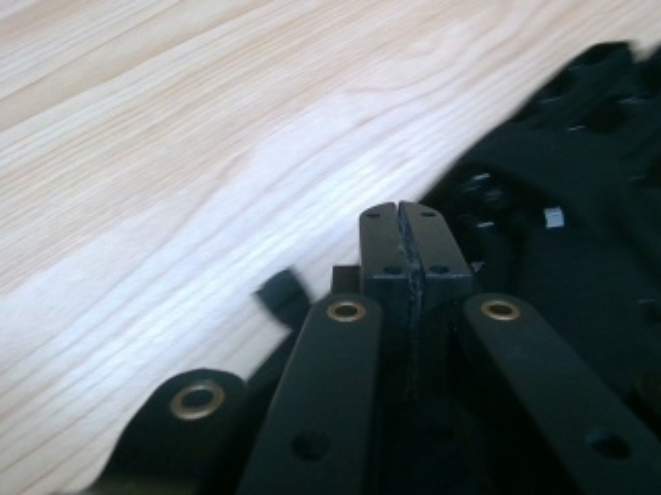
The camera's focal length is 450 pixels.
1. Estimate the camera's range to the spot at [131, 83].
about 16.7 cm
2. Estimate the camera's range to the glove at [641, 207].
about 13.3 cm
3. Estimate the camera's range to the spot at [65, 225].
about 14.9 cm
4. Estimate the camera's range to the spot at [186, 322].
about 13.8 cm
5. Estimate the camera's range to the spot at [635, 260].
about 12.7 cm
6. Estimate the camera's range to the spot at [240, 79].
about 16.6 cm
